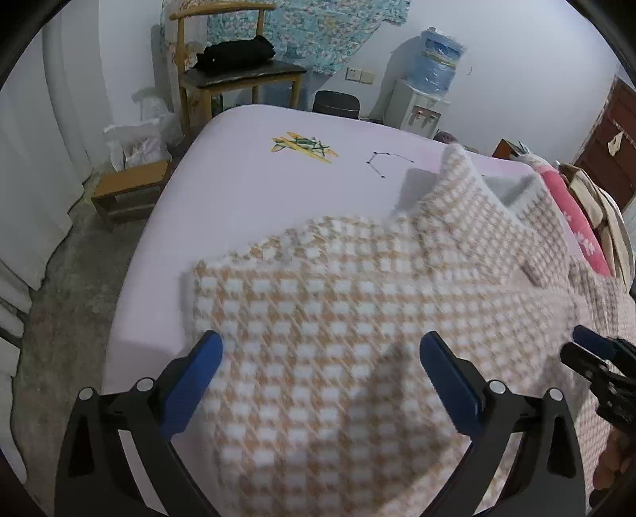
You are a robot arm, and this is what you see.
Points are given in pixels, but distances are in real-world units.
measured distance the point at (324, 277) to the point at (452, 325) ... 80 millimeters
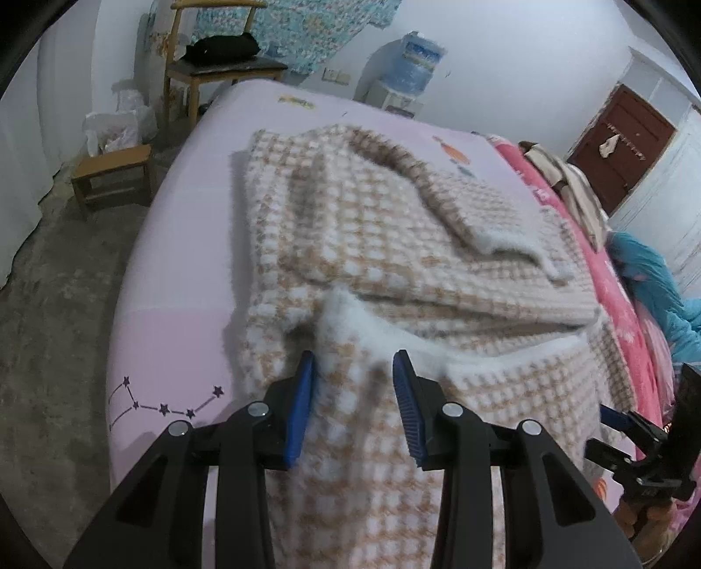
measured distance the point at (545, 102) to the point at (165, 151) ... 2504 millimeters
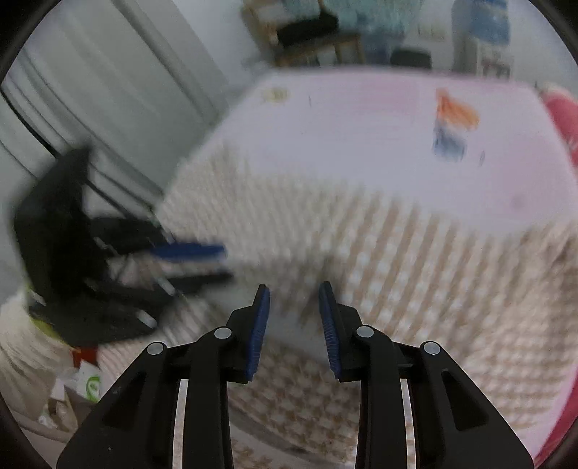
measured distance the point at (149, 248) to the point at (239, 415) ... 154 millimeters
